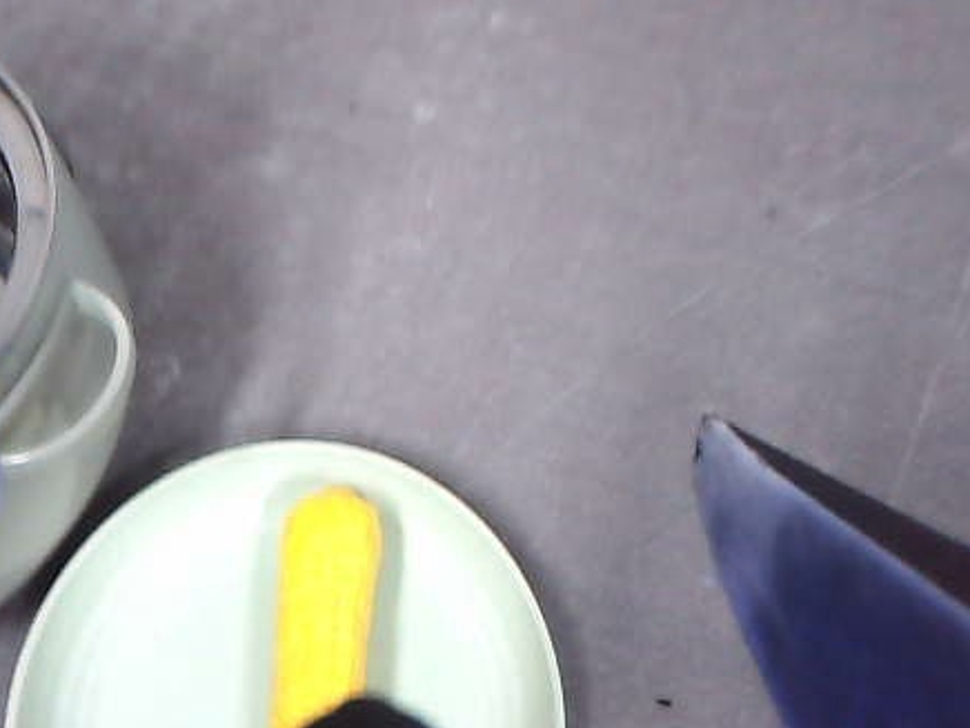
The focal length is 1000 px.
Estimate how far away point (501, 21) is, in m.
0.59
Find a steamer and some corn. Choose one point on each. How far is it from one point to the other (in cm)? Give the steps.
Steamer: at (54, 361), depth ≈ 33.9 cm
Corn: at (325, 595), depth ≈ 36.6 cm
Offset in the image plane ≈ 12.7 cm
Depth offset = 36.6 - 33.9 = 2.7 cm
Straight-line distance = √(offset in the image plane² + depth offset²) = √(12.7² + 2.7²) = 13.0 cm
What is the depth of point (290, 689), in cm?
35.0
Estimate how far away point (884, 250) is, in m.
0.49
